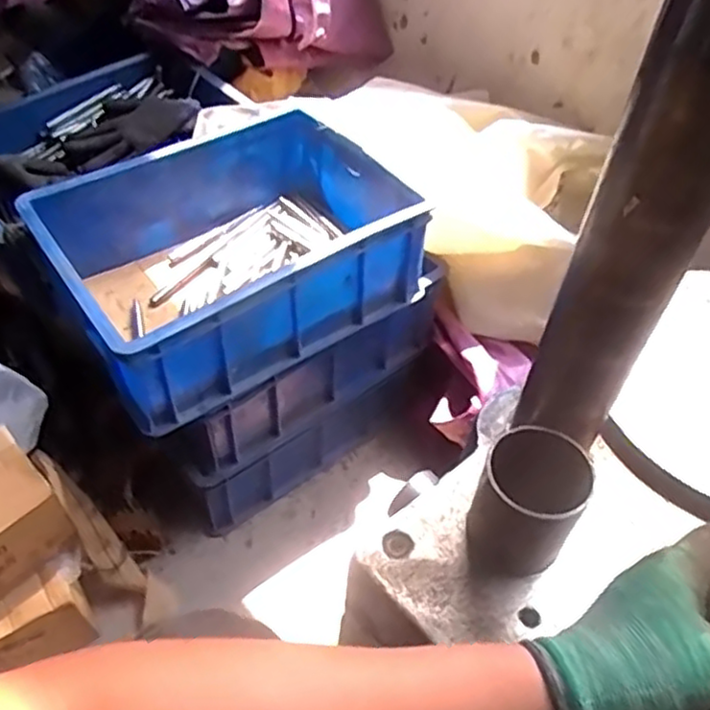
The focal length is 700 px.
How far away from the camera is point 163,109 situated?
39.95 inches

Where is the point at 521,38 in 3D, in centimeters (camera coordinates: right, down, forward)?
(24.5, -46.6, 107.0)

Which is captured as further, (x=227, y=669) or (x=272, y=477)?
(x=272, y=477)

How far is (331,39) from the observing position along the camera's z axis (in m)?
1.097

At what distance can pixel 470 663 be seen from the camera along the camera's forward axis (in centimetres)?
35.7

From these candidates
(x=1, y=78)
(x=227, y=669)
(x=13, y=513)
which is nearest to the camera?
(x=227, y=669)

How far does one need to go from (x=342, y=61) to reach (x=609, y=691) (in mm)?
1062

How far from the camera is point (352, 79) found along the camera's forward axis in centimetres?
122.9

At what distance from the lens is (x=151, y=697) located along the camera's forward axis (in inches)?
12.54

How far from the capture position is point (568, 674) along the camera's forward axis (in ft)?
1.154

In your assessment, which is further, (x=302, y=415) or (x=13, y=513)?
(x=302, y=415)

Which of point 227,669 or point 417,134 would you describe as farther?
point 417,134

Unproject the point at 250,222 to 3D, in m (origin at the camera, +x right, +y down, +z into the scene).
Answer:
(-0.140, -0.175, 0.937)

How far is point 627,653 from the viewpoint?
1.156ft

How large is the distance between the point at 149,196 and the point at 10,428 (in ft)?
1.093

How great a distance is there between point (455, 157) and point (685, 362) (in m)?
0.479

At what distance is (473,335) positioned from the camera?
97.1 cm

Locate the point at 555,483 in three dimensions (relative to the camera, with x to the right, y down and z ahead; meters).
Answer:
(0.126, 0.082, 0.446)

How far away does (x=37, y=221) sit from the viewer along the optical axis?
31.26 inches

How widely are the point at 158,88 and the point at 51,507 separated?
64.4 centimetres

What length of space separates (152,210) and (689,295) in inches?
25.23

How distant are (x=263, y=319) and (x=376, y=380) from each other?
10.95 inches

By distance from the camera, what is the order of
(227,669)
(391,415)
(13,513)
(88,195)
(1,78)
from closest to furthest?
(227,669) → (13,513) → (88,195) → (391,415) → (1,78)
